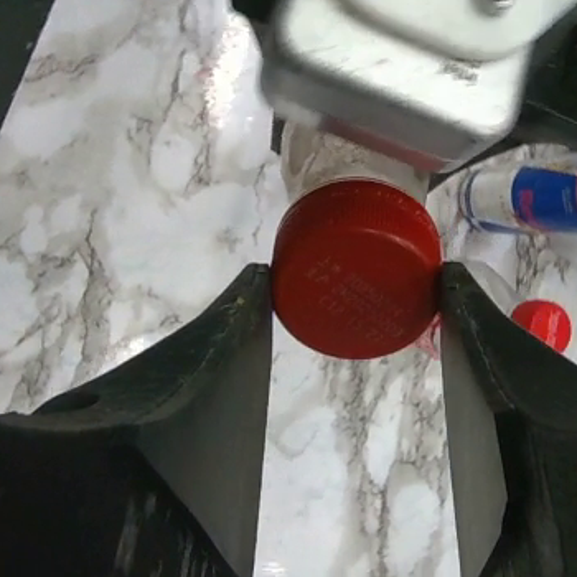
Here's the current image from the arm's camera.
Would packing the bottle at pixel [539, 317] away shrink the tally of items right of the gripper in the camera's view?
yes
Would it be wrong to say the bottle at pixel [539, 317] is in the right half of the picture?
no
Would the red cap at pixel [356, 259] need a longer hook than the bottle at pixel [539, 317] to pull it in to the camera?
no
